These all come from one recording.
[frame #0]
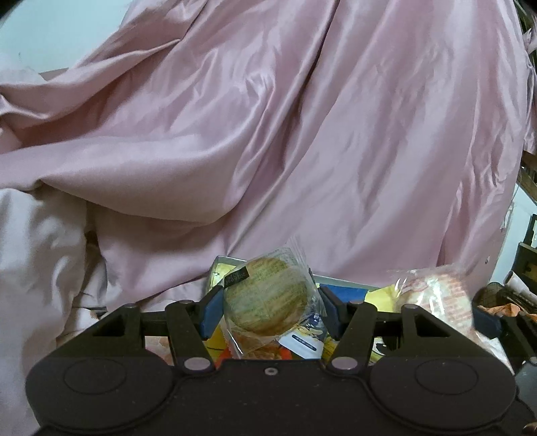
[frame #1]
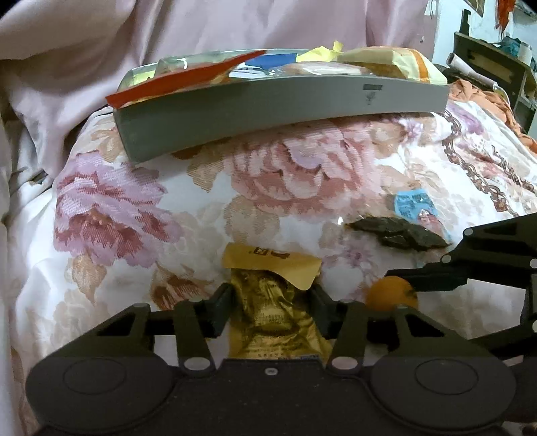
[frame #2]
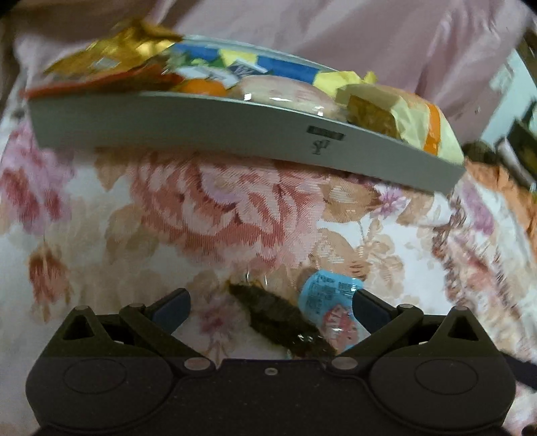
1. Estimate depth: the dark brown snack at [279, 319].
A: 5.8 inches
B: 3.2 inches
A: 5.8 inches
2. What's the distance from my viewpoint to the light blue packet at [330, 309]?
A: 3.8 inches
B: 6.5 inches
B: 6.5 inches
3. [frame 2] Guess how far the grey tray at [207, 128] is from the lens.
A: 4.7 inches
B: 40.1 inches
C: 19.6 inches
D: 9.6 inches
A: 4.7 inches
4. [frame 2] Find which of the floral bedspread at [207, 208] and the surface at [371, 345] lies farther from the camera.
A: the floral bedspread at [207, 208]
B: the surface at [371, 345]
A: the floral bedspread at [207, 208]
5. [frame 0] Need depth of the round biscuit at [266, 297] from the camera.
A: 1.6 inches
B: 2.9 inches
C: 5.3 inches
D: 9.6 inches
C: 5.3 inches
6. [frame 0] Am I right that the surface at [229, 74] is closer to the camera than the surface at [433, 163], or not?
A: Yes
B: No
A: Yes
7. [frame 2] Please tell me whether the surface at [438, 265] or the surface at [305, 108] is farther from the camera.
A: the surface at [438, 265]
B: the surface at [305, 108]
A: the surface at [438, 265]
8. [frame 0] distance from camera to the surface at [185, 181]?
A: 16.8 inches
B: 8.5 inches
B: 8.5 inches
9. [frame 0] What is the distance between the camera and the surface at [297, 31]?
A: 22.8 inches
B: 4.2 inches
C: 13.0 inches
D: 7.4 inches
C: 13.0 inches
